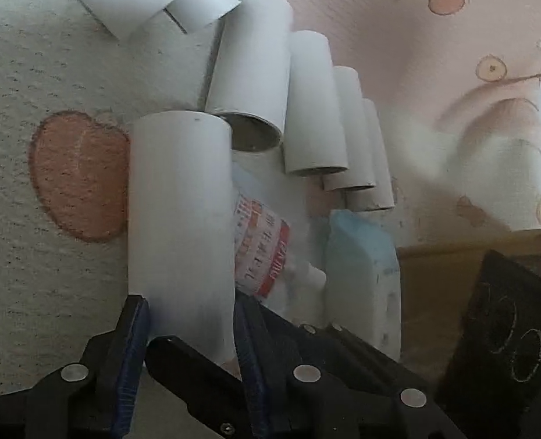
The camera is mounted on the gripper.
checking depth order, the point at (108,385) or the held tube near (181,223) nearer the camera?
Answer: the point at (108,385)
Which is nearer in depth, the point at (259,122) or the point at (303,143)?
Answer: the point at (259,122)
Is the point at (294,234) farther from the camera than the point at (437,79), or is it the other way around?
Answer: the point at (437,79)
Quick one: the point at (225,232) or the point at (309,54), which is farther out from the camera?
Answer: the point at (309,54)
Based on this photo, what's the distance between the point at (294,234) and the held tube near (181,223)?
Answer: 12.2 cm
